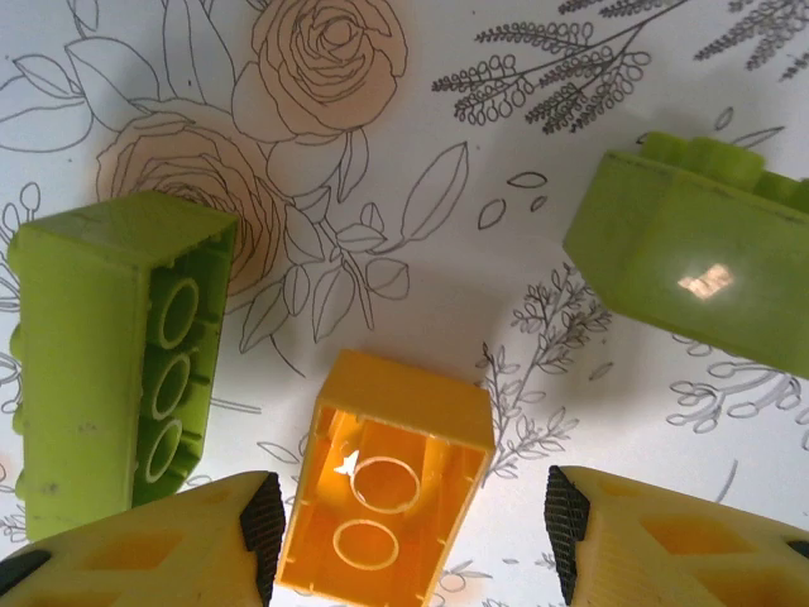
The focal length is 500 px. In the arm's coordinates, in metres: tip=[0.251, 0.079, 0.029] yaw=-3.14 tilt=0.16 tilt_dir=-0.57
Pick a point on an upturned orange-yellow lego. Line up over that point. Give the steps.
Upturned orange-yellow lego: pixel (386, 501)
Where the gripper would land: (417, 475)
Error right in the image ≈ -0.006 m
Error up in the image ≈ -0.006 m
Image right, in the arm's axes = (cos(yaw), sin(yaw)) = (cos(-3.14), sin(-3.14)) = (-1.000, -0.002)
Image up, in the arm's axes = (-sin(yaw), cos(yaw)) = (0.002, -1.000)
Move = error right × image right + error up × image up = -0.006 × (-1.000, -0.002) + (-0.006) × (0.002, -1.000) = (0.006, 0.006) m
Target = tip + move = (0.251, 0.079) + (0.006, 0.006) = (0.257, 0.085) m
Length of the move = √(0.006² + 0.006²) = 0.008 m
Lined up already (within 0.02 m)? 0.008 < 0.02, so yes
